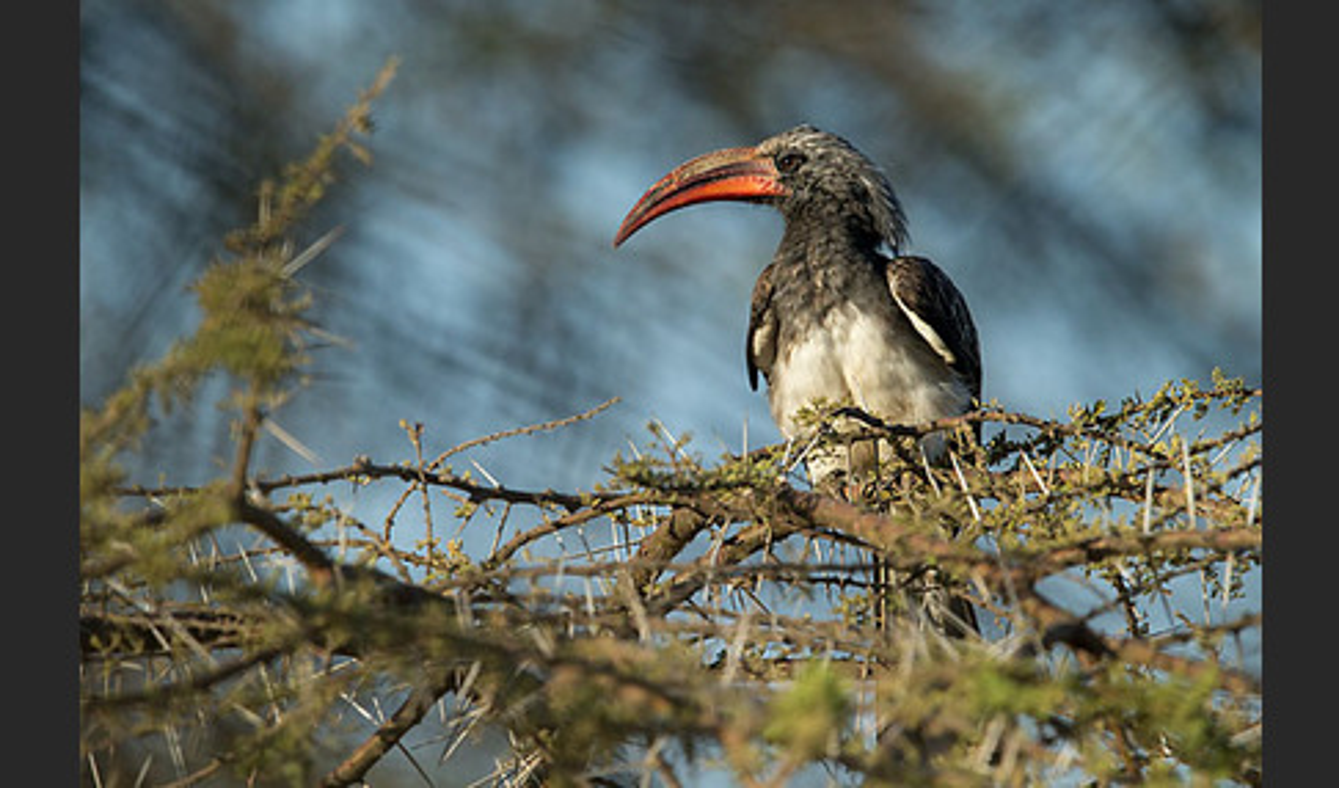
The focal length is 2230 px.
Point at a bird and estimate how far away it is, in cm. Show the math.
Location: (836, 296)
Edge pixels: (742, 147), (973, 626)
Apparent size = sqrt((973 - 742)**2 + (626 - 147)**2) = 532 px
True size ~ 24.0 cm
Distance from the camera = focal length * true size / apparent size = 2230 * 24.0 / 532 = 100.6 cm
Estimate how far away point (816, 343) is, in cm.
99.0
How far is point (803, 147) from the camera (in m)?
1.124
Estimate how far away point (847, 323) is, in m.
0.987
